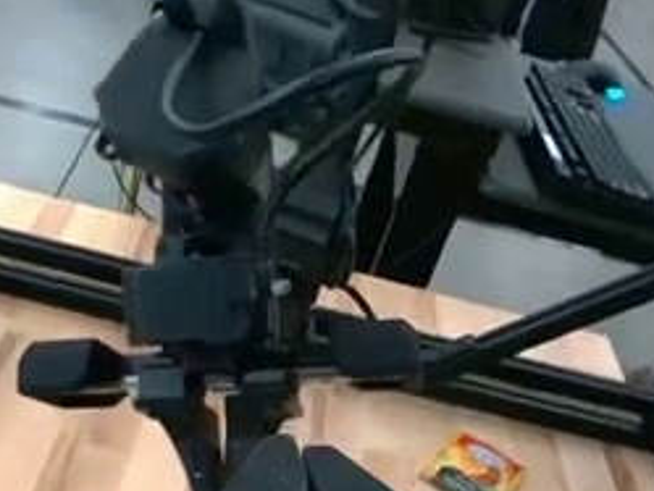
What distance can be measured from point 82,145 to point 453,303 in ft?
7.05

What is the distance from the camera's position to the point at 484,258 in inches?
104.26

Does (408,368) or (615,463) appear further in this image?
(615,463)

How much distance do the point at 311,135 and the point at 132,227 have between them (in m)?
0.49

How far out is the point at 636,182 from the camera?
3.510 ft

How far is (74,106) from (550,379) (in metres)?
2.56

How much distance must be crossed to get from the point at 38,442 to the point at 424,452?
1.018 ft

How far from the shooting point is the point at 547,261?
107.89 inches

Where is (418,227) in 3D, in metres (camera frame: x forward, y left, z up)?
(1.089, -0.110, 0.021)

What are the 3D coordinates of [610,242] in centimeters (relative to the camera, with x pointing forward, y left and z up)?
(105.9, -33.3, 0.0)

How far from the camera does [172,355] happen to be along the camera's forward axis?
1.240ft

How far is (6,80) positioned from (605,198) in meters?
2.59

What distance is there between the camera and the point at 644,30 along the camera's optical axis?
15.866 ft

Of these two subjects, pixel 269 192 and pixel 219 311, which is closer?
pixel 219 311

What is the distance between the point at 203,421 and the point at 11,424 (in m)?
0.28

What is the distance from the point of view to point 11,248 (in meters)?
0.76

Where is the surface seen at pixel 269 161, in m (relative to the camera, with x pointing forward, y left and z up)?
(0.398, 0.028, 0.038)

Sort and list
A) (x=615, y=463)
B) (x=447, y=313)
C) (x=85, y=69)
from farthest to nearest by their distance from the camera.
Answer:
1. (x=85, y=69)
2. (x=447, y=313)
3. (x=615, y=463)

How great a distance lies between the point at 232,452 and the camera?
0.38 m

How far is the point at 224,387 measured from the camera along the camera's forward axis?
14.80 inches

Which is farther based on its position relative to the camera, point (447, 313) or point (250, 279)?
point (447, 313)

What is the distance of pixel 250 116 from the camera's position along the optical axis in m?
0.34

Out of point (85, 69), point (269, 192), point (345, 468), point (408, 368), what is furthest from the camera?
point (85, 69)
